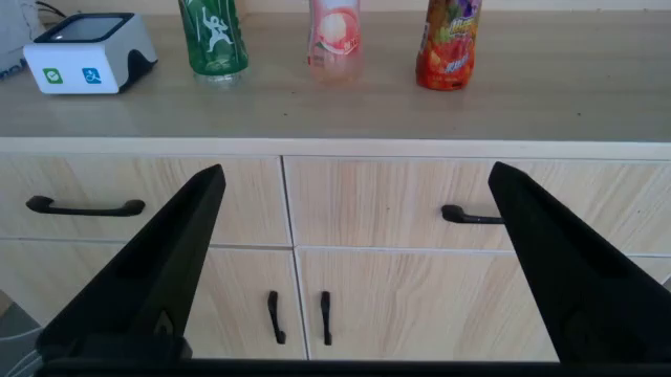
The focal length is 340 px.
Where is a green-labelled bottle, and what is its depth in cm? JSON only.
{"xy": [215, 45], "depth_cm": 34.3}
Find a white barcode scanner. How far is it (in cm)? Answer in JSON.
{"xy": [91, 56], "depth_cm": 32.7}
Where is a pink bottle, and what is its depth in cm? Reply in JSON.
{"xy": [333, 43], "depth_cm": 35.0}
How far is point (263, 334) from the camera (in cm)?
48.2
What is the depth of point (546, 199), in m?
0.10
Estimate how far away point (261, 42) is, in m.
0.46
